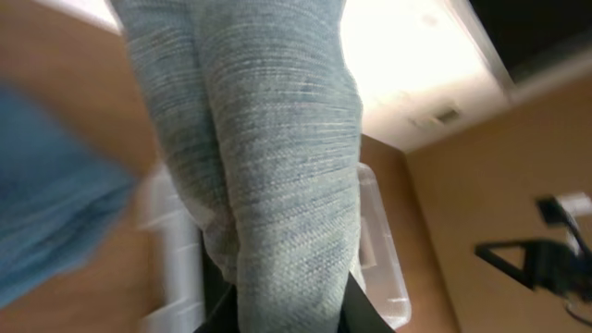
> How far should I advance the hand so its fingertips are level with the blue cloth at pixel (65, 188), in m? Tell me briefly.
Roughly 0.215 m ahead of the tips.
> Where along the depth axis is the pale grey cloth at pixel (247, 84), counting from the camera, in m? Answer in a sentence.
Its depth is about 0.066 m.
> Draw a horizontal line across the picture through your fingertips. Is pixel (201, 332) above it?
No.
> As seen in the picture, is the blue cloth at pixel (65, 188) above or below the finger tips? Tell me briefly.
The blue cloth at pixel (65, 188) appears above the finger tips in the picture.
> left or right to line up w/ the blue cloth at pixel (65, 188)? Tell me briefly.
The blue cloth at pixel (65, 188)? left.
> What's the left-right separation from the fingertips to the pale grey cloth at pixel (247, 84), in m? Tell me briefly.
0.010 m left, approximately.
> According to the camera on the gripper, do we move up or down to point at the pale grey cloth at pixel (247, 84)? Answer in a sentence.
Head up to aim at the pale grey cloth at pixel (247, 84).
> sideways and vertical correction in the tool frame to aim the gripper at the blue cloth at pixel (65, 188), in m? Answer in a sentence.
To center the blue cloth at pixel (65, 188) on the tool axis, the gripper moves 0.257 m left and 0.094 m down.
